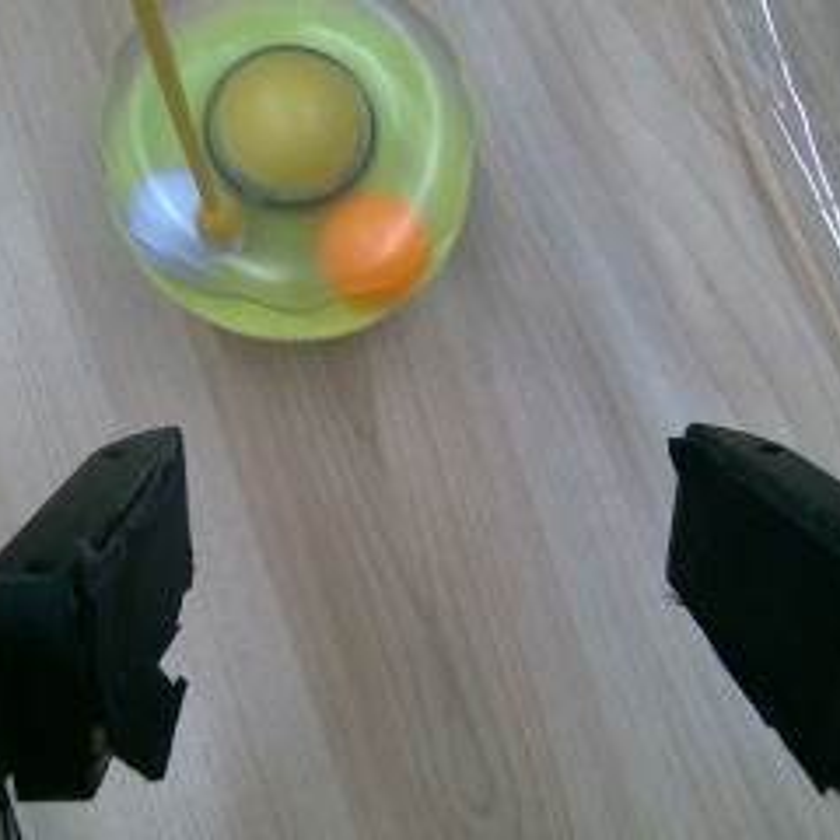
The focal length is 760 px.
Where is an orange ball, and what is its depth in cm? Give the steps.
Position in the image: (376, 236)
Endpoints: (320, 250), (428, 250)
Span in the image = 428 - 320 = 108 px
Actual span ~ 2.4 cm
Depth = focal length * actual span / span in the image = 760 * 2.4 / 108 = 16.9 cm
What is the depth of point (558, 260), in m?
0.225
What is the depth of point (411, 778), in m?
0.204
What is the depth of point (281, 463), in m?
0.211
